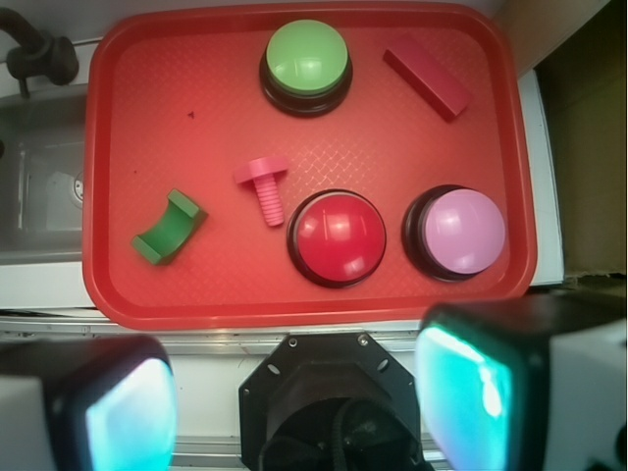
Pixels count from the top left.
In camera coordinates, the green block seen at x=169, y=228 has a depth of eleven inches.
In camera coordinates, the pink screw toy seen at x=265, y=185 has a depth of eleven inches.
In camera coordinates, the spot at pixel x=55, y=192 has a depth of twelve inches.
